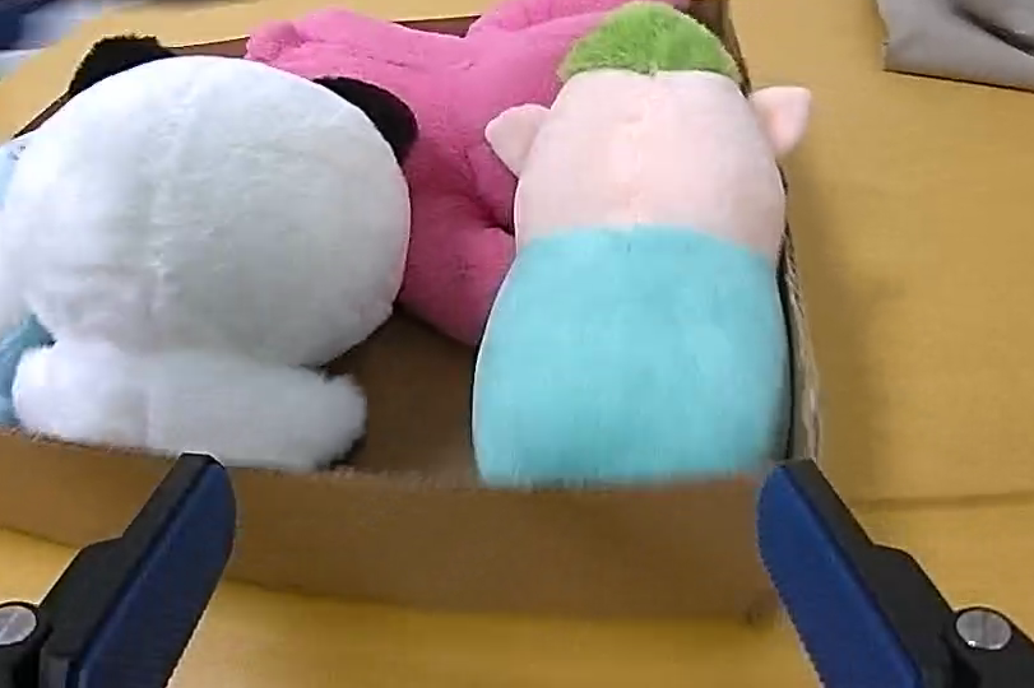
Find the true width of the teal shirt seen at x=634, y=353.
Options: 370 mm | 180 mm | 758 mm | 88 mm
88 mm
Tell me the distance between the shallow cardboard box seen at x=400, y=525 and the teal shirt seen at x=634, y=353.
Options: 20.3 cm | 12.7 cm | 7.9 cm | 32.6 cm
7.9 cm
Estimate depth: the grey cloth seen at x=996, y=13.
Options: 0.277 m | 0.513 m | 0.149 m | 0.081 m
0.513 m
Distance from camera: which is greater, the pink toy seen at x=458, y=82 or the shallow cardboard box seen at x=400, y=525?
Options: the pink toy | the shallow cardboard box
the pink toy
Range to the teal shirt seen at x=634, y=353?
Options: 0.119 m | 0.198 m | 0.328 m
0.198 m
